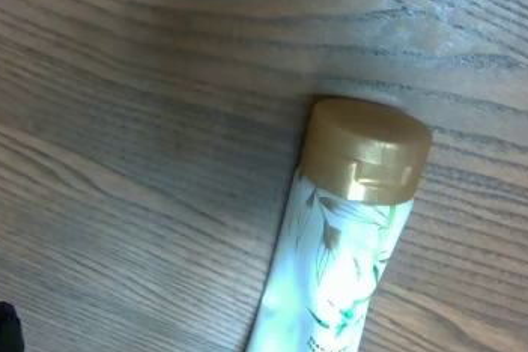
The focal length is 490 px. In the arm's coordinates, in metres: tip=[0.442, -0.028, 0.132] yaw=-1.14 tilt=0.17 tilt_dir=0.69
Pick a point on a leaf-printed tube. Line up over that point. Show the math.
Leaf-printed tube: pixel (367, 142)
Where the gripper would land: (282, 148)
Gap right in the picture ≈ 0.031 m
Gap up in the picture ≈ 0.017 m
Picture right, in the arm's axes = (cos(yaw), sin(yaw)) = (cos(-1.14), sin(-1.14)) = (0.418, -0.909)
Picture up, in the arm's axes = (-sin(yaw), cos(yaw)) = (0.909, 0.418)
Move = gap right × picture right + gap up × picture up = 0.031 × (0.418, -0.909) + 0.017 × (0.909, 0.418) = (0.028, -0.021) m
New position = tip + move = (0.442, -0.028) + (0.028, -0.021) = (0.470, -0.049) m
Length of the move = √(0.028² + (-0.021)²) = 0.035 m
Lined up before the move (within 0.02 m)? 0.035 ≥ 0.02, so no
